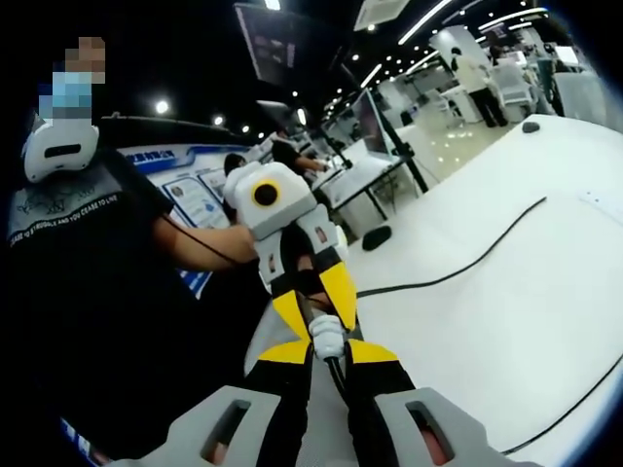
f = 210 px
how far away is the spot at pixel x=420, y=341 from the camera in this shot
About 0.276 m
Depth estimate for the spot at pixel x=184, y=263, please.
About 0.334 m
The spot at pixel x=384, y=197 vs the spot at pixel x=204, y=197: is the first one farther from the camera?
Yes
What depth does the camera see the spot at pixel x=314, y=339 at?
About 0.114 m
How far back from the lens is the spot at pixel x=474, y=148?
About 2.078 m
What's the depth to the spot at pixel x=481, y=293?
About 0.255 m
